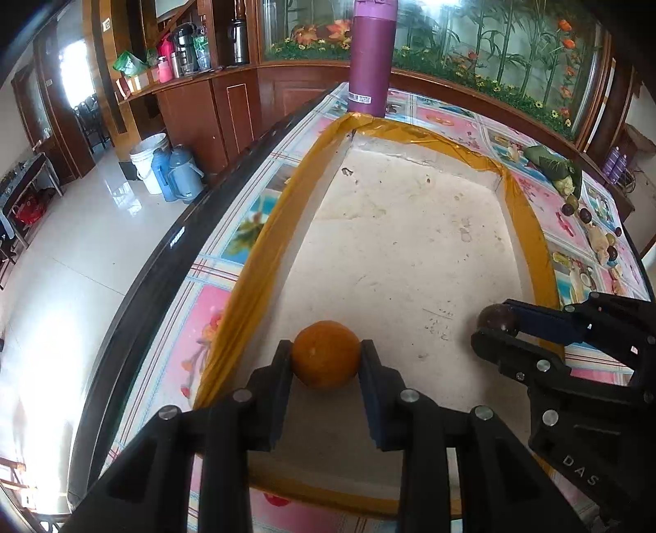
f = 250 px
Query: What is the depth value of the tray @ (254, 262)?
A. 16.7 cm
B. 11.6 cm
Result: B.
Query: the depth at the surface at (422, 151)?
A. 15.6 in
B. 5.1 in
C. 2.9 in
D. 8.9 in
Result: D.
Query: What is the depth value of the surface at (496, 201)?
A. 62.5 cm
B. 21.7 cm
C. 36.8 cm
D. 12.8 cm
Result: B.
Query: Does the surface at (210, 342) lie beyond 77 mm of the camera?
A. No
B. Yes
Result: B.
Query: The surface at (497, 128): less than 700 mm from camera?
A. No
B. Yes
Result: B.
